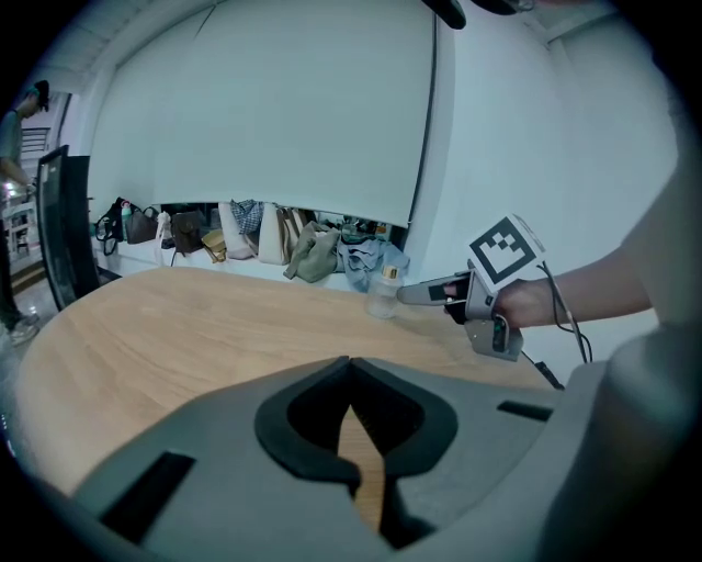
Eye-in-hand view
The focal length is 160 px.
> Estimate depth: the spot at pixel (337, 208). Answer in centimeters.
77.8
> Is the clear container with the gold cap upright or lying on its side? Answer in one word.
Upright
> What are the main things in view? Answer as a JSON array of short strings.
["wooden table", "clear container with a gold cap", "hand-held gripper with a black and white marker", "person's arm", "bags", "folded or piled clothes", "large pale blind or screen", "person standing at the left", "gripper jaws in the foreground"]
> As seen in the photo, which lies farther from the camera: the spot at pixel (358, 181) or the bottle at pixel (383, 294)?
spot at pixel (358, 181)
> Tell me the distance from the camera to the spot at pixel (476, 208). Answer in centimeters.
59.7
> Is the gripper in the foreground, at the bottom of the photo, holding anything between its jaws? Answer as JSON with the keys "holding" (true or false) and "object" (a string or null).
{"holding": false, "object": null}
